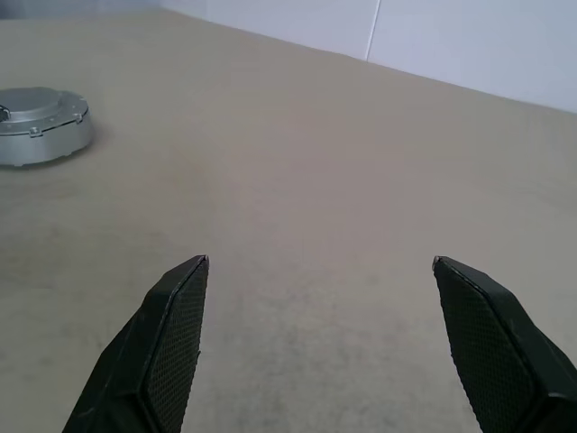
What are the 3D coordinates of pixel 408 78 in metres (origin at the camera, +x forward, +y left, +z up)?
(0.590, -0.209, 0.229)

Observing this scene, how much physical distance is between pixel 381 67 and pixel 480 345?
2.084 ft

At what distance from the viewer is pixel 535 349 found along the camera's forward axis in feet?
0.22

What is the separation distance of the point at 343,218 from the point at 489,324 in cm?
19.3

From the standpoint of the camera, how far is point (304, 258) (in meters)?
0.23

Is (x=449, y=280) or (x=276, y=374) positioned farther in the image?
(x=276, y=374)

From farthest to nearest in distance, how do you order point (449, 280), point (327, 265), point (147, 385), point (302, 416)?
point (327, 265) > point (302, 416) > point (449, 280) > point (147, 385)

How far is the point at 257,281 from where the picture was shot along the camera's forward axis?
21.3 cm

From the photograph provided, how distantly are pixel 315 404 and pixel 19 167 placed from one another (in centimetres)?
28.2

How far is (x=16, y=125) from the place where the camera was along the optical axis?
10.39 inches

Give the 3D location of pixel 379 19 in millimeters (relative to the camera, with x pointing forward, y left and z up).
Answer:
(576, -156, 321)

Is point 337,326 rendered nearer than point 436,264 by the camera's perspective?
No

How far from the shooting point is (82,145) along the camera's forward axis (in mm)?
299

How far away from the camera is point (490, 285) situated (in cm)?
8.3

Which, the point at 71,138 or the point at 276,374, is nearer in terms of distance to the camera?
the point at 276,374

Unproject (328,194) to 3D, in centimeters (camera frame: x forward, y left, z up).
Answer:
(28.9, -3.7, 1.7)

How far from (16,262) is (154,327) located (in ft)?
0.60

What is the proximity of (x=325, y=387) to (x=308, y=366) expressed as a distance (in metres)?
0.01

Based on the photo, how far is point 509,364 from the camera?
0.223 feet

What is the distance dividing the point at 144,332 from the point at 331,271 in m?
0.16

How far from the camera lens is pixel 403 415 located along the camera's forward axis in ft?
0.52

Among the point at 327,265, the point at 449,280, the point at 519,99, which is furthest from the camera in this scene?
the point at 519,99

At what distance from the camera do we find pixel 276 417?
0.15 metres
